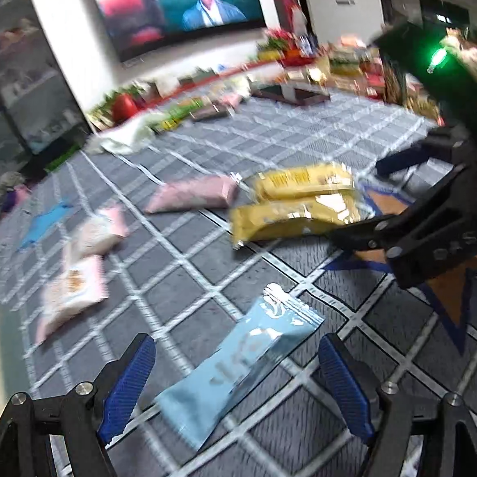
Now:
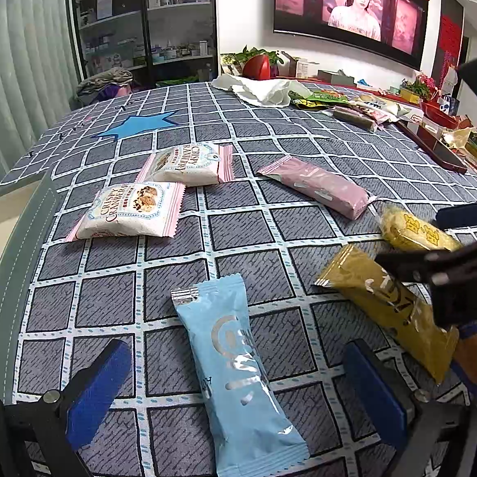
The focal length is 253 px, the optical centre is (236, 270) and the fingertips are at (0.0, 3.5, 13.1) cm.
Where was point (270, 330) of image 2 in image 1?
[199, 323]
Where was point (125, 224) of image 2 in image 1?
[71, 306]
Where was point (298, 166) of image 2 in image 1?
[174, 189]
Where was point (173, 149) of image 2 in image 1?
[78, 230]
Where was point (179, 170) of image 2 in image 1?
[88, 246]
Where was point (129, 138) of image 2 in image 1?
[45, 238]
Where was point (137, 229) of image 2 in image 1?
[79, 305]
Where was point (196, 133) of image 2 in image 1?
[91, 206]
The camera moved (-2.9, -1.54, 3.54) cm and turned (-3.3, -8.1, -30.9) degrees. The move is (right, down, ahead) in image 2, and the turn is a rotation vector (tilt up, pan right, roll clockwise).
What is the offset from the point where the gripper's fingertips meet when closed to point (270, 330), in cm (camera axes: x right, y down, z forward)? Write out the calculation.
Same point in image 1: (199, 323)
Lens distortion: small
Corrected for the turn = (199, 323) rotated by (3.3, 8.1, 30.9) degrees = (216, 291)
Disparity in x = 216 − 270 = -54 px
Pixels from centre = 216 − 236 = -20 px
Depth = (focal length × move right − pixels from centre × move ahead) / disparity = (253 × (-2.9) − (-20) × 3.54) / (-54) = (-733.7 − (-70.8)) / (-54) = -662.9 / (-54) = 12.3 cm
Right of the camera = (x − centre x) × depth / focal length = (270 − 236) × 12.3 / 253 = 1.7 cm
Down from the camera = (y − centre y) × depth / focal length = (330 − 270) × 12.3 / 253 = 2.9 cm
Offset = (right, down, depth) − fingertips = (1.7, 2.9, 12.3) − (0.0, 3.5, 13.1) = (1.7, -0.6, -0.8) cm
Between the fingers? yes
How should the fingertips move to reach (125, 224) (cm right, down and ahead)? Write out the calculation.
Same point in image 1: (71, 306)
Lens distortion: too large to triangulate
Depth by eye ≈ 14.2 cm
Right of the camera ≈ -6.7 cm
Down from the camera ≈ -2.8 cm
Offset = (right, down, depth) − fingertips = (-6.7, -2.8, 14.2) − (0.0, 3.5, 13.1) = (-6.7, -6.3, 1.1) cm
Between the fingers? no
